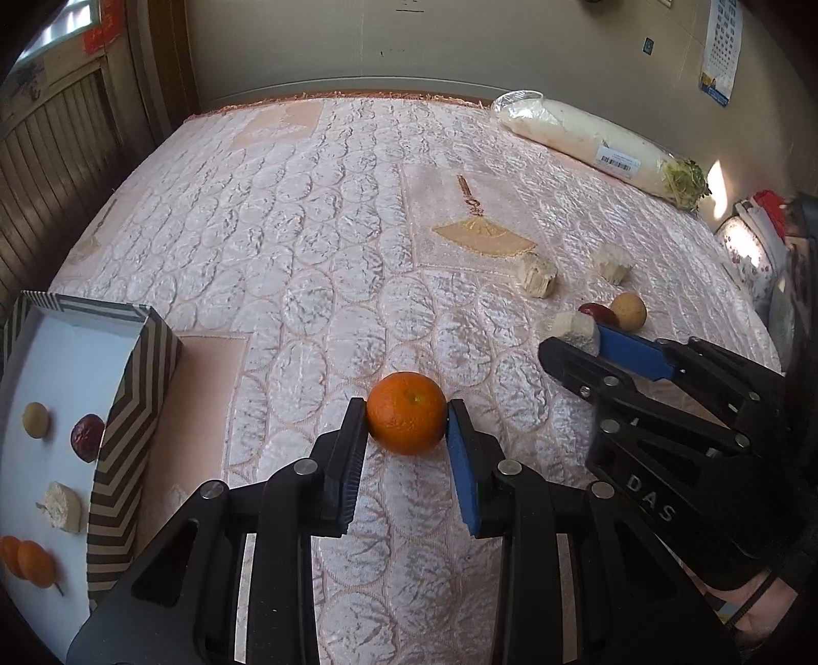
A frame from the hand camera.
Prompt: Applying a synthetic depth-of-field filter focused right near the lens, which would lose less detail, the orange at [407, 405] or the beige chunk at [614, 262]?
Response: the orange

Prompt: A card covers exactly one half of the image, left or right. Which half must it be if the beige chunk is hidden?
Response: right

Prompt: Were the beige chunk swapped with the orange at [407, 405], would the beige chunk move toward the right side of the frame?
Response: no

Prompt: If the orange at [407, 405] and the beige chunk were towed in a line straight toward the camera, would the orange at [407, 405] be in front?
Response: yes

Prompt: If you scatter-plot the objects' pixel coordinates on matplotlib's default y-up axes without inverting them, which of the orange at [407, 405] or the beige chunk is plotted lower?
Response: the beige chunk

